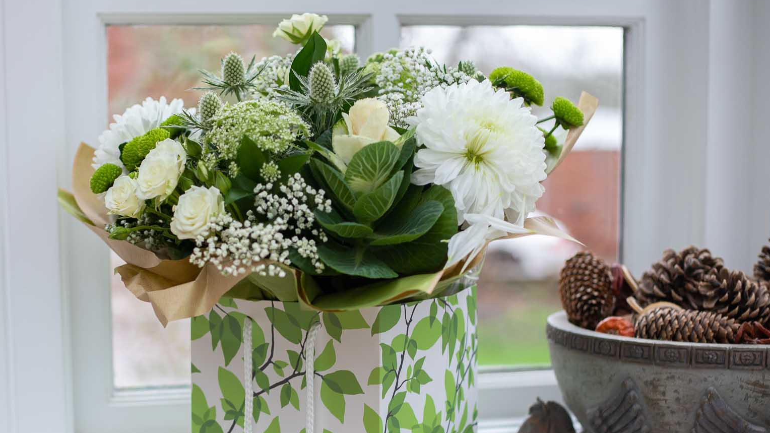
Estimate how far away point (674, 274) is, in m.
0.931
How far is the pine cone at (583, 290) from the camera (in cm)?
97.5
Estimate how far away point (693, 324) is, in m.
0.860
